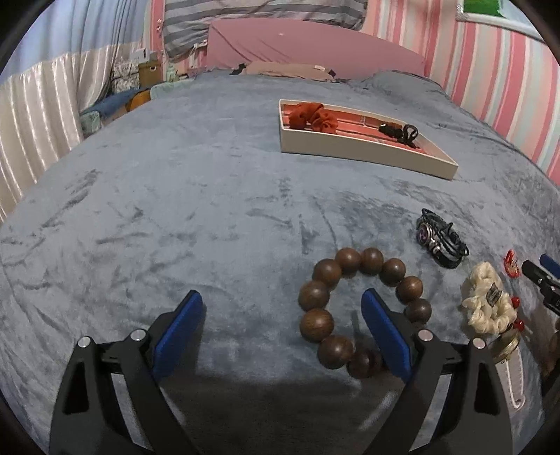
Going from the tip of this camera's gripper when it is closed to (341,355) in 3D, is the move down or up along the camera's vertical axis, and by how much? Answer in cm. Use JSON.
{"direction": "down", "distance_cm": 3.3}

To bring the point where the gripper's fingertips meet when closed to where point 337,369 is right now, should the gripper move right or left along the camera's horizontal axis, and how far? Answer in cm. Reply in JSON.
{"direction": "right", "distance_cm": 3.3}

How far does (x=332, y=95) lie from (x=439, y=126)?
48.9cm

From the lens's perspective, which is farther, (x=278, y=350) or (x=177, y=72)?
(x=177, y=72)

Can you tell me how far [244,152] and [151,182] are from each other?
12.9 centimetres

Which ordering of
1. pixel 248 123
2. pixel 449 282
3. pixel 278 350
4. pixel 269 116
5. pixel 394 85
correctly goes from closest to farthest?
pixel 278 350 → pixel 449 282 → pixel 248 123 → pixel 269 116 → pixel 394 85

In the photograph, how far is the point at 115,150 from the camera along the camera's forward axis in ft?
0.906

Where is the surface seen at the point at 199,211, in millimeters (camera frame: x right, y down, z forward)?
(-73, -17, 184)

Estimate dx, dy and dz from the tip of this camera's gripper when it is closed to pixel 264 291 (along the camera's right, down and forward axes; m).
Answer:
(-0.011, 0.005, 0.005)

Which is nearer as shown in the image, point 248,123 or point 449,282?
point 449,282

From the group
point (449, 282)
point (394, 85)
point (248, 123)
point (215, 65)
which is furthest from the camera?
point (215, 65)

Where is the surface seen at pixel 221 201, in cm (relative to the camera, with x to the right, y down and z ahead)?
(-5.6, -2.7, 19.6)

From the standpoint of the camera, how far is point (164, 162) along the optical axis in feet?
0.807

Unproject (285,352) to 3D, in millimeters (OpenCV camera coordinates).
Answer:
(2, 69, 108)

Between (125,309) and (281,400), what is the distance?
0.113 m

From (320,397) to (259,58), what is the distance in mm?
1982

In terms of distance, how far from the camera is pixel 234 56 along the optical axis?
4.402 feet

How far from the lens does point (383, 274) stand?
145 mm

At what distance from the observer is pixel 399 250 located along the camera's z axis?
6.60 inches

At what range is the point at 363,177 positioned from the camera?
9.92 inches

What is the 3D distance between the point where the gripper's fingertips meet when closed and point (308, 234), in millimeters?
59

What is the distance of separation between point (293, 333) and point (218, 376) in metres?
0.050

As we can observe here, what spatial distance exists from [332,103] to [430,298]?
26.44 inches

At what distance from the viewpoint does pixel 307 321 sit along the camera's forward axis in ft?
0.376

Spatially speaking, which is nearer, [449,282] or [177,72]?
[449,282]

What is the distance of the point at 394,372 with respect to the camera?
6.4 centimetres

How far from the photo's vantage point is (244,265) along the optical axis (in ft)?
0.487
